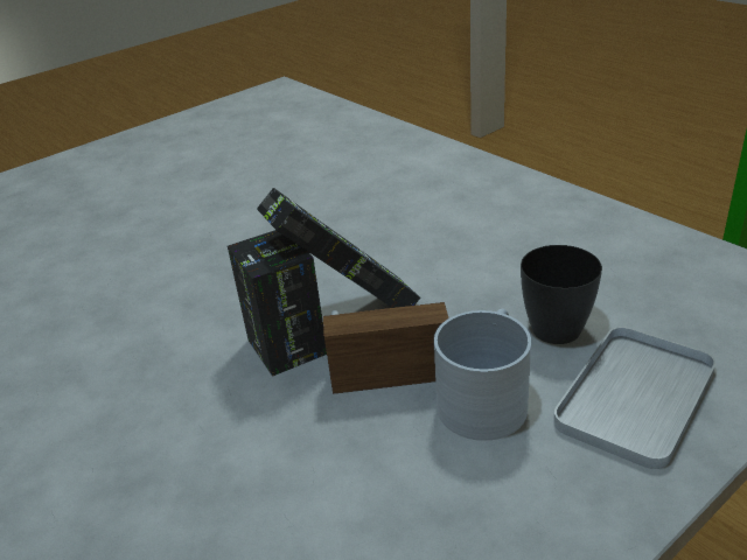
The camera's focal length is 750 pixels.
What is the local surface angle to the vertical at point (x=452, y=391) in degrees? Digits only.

0

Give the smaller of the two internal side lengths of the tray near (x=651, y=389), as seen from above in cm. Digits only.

10.4

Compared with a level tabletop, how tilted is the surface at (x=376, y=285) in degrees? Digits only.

90

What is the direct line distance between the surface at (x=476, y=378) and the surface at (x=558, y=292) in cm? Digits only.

15.1

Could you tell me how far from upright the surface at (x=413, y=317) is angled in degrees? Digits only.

90

